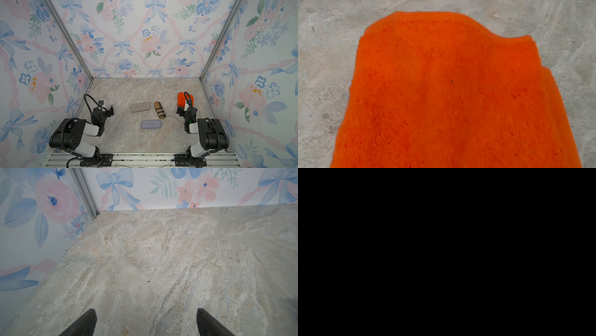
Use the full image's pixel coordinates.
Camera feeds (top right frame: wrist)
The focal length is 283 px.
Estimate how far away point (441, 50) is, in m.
0.17
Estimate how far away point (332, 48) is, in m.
0.26
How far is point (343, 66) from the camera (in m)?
0.24
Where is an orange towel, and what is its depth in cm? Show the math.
Location: (455, 136)
Opposite edges: (338, 130), (573, 138)
Span in pixels = sqrt((573 - 338)^2 + (138 - 130)^2) = 235 px
True span: about 13.7 cm
Distance = focal length * true span / span in pixels = 283 * 13.7 / 235 = 16.5 cm
